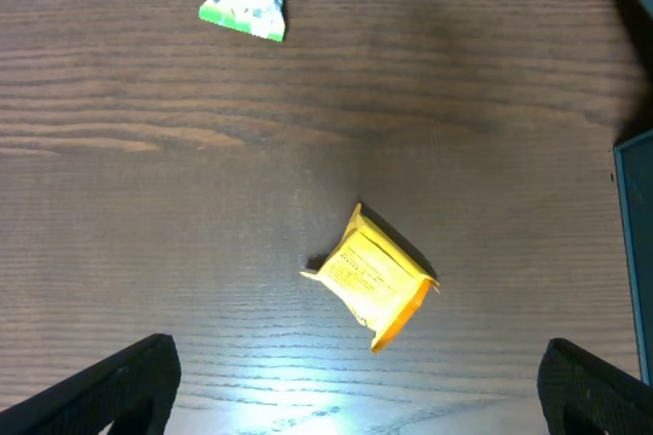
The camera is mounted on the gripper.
[request] How far ahead, along the approach direction, is the small yellow foil packet near (370, 273) from the gripper fingers in millimeters? No need to be exact.
[reply] 131
